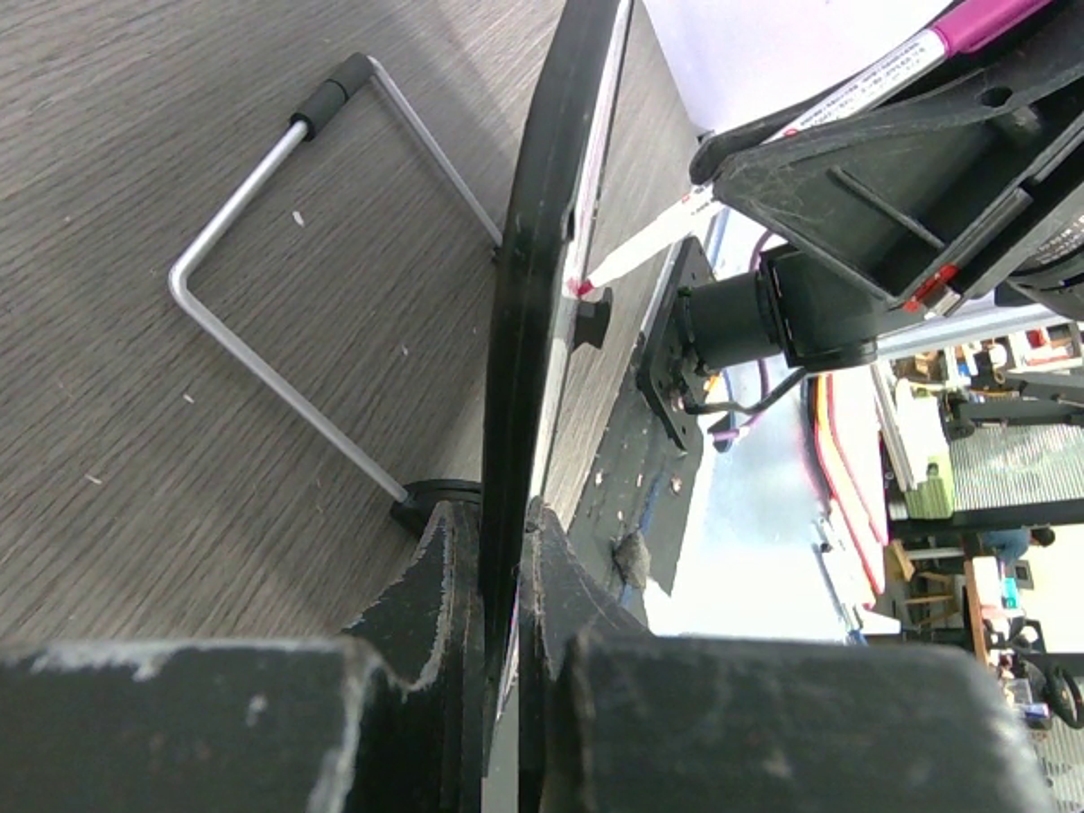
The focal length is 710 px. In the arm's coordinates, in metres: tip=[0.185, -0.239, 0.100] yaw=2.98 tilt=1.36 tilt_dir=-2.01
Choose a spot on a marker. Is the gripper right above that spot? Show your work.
Marker: pixel (962, 31)
Where the gripper would land: (246, 565)
Error right in the picture: about 0.093 m
Error up in the picture: about 0.152 m
Picture right, in the arm's axes = (cos(yaw), sin(yaw)) = (cos(2.98), sin(2.98)) = (-0.987, 0.161)
Picture up, in the arm's axes = (-sin(yaw), cos(yaw)) = (-0.161, -0.987)
Move = error right * picture right + error up * picture up = 0.093 * (-0.987, 0.161) + 0.152 * (-0.161, -0.987) = (-0.116, -0.135) m
Goal = tip + move = (0.185, -0.239) + (-0.116, -0.135) = (0.069, -0.374) m
Distance to move = sqrt((-0.116)^2 + (-0.135)^2) = 0.178 m
Lined up (within 0.02 m)? 0.178 >= 0.02, so no
